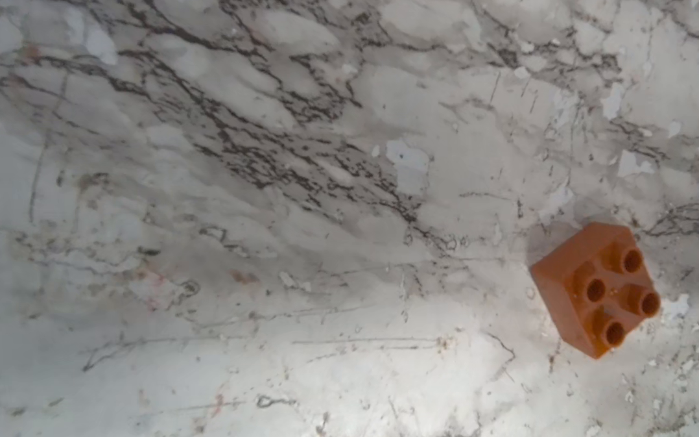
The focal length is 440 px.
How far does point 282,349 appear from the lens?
139 millimetres

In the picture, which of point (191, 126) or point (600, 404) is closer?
point (191, 126)

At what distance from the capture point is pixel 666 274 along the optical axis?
155mm

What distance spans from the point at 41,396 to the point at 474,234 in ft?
0.421

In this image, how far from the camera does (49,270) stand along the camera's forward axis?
0.130 meters

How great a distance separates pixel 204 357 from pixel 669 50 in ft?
0.623

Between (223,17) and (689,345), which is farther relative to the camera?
(689,345)

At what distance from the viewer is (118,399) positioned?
0.135 m

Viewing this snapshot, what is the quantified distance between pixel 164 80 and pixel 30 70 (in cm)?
2.9

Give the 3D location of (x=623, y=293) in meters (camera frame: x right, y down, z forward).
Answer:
(0.092, 0.023, 0.131)

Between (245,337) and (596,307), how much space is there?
0.363ft

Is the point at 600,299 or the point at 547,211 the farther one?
the point at 547,211

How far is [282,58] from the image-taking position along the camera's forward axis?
132 mm

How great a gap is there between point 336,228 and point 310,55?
4.8 centimetres

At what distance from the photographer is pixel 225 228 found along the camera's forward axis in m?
0.134

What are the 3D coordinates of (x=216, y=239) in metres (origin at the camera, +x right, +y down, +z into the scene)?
(-0.036, 0.006, 0.134)

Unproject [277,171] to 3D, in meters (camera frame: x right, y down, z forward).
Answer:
(-0.019, -0.013, 0.134)

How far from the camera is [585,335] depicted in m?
0.132

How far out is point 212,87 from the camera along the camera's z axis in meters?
0.130

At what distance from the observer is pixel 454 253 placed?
14.3cm

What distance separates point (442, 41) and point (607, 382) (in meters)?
0.135
